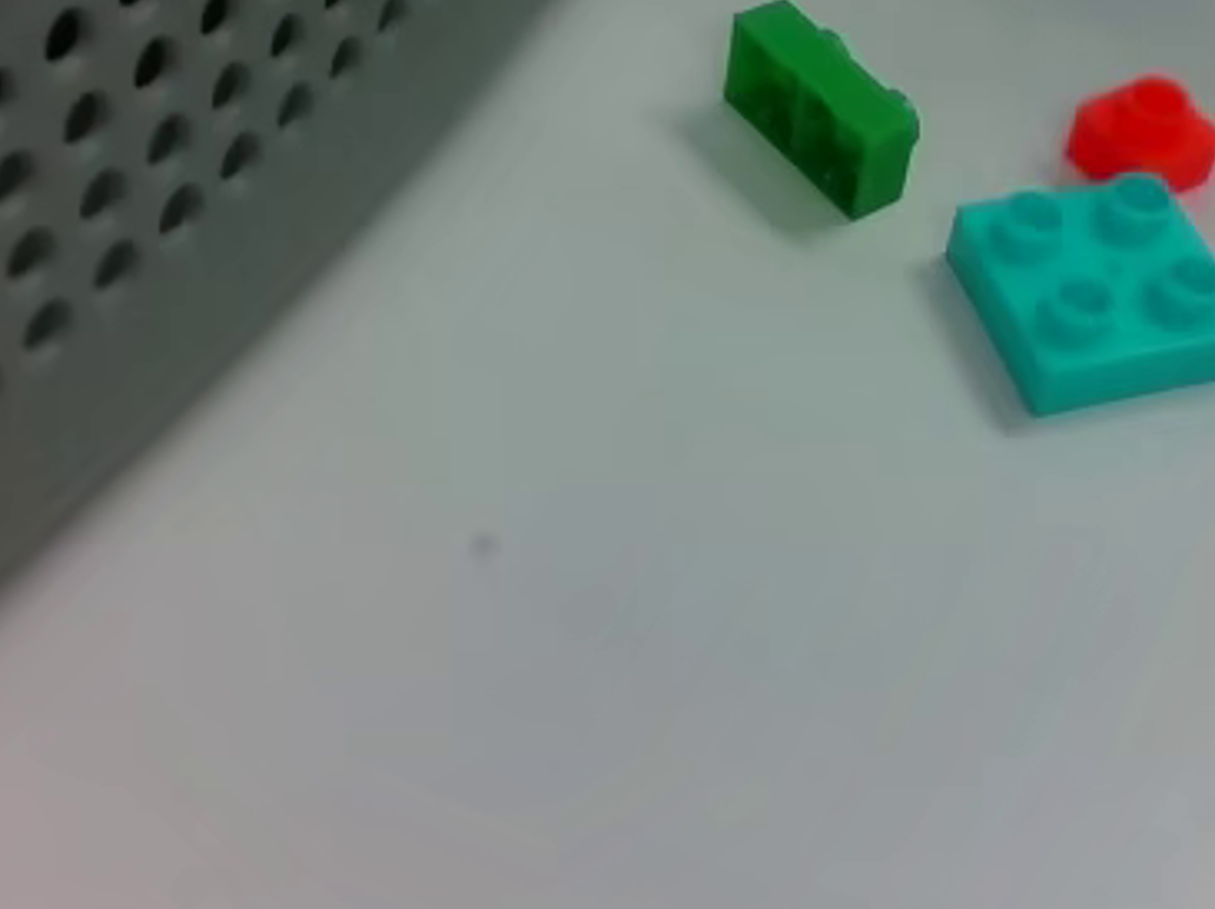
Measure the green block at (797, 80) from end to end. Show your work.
Actual size ≈ 3.4 cm
Edges: (735, 21), (905, 184)
Size in the image = √((905 - 735)² + (184 - 21)²) = 236 px
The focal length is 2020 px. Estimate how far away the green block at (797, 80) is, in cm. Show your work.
Distance = focal length × actual size / size in the image = 2020 × 3.4 / 236 = 29.1 cm
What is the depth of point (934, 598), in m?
0.244
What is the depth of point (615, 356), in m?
0.266
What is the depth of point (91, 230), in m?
0.206
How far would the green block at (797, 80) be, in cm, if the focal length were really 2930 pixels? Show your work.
Distance = focal length × actual size / size in the image = 2930 × 3.4 / 236 = 42.2 cm
